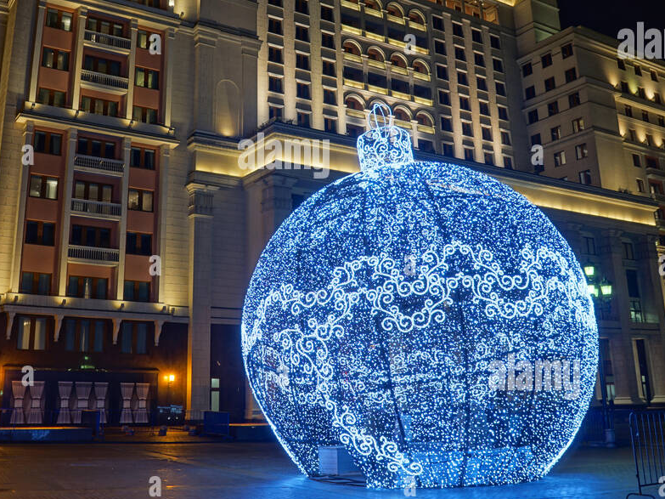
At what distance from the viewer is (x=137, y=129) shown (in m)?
40.5

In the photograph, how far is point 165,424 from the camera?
37045mm

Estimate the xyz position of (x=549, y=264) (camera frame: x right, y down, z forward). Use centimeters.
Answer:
(360, 24, 1197)

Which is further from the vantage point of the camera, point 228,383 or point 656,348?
point 656,348

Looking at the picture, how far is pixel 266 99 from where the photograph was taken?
162 feet

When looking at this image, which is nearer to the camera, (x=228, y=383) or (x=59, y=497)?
(x=59, y=497)

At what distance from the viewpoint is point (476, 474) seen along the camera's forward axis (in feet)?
38.8

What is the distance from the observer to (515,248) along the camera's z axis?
11776 millimetres

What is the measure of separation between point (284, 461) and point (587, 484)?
7883 millimetres

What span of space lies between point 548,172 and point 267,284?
57635mm

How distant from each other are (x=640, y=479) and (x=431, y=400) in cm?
500

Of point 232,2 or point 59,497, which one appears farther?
point 232,2

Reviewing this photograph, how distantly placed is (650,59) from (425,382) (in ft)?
229

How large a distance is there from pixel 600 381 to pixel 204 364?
28.7 m

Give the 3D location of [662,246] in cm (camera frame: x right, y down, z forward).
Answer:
(2909, -34, 6401)

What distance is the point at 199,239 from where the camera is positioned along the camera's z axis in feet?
133

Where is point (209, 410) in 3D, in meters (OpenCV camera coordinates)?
(-6.88, 8.89, 39.05)

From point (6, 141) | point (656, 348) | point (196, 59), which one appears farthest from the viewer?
point (656, 348)

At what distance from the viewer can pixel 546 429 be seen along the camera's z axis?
11840 mm

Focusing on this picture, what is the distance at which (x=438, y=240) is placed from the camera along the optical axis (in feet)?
37.7

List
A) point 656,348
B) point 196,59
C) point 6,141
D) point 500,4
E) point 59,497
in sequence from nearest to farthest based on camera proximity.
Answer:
1. point 59,497
2. point 6,141
3. point 196,59
4. point 656,348
5. point 500,4

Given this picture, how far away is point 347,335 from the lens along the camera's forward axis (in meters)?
11.3

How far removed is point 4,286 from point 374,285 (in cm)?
3011
